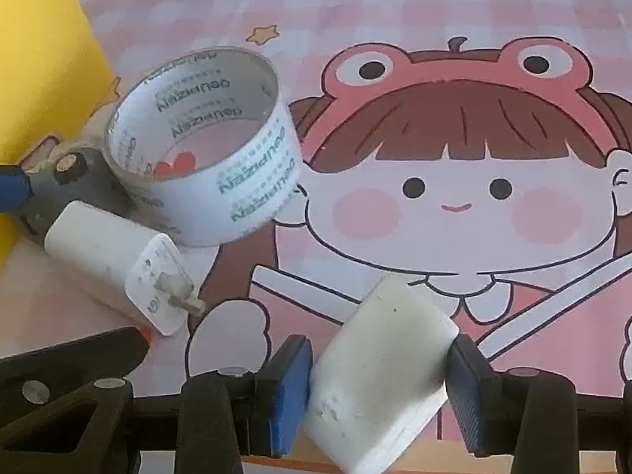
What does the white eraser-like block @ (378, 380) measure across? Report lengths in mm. 33mm
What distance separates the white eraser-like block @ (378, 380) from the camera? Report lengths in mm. 135mm
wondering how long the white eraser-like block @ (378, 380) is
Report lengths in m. 0.047m
